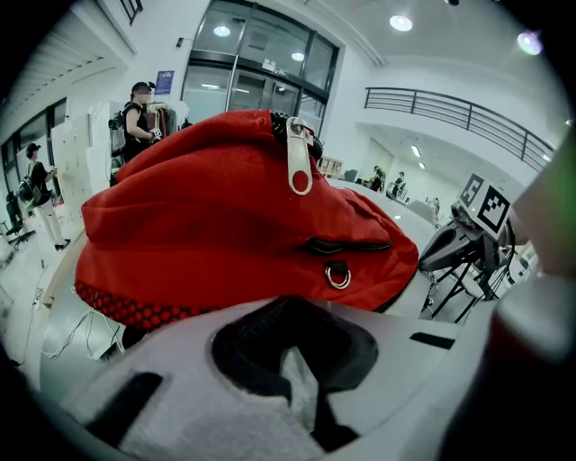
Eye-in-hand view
**Question:** I'm wondering how far the surface at (x=391, y=131) is from the surface at (x=394, y=136). Measure in mm. Answer in a sentence.
**Answer:** The surface at (x=394, y=136) and the surface at (x=391, y=131) sit about 324 mm from each other.

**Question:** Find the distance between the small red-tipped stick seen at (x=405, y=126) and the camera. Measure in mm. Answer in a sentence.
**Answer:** I don't see any small red-tipped stick in this image.

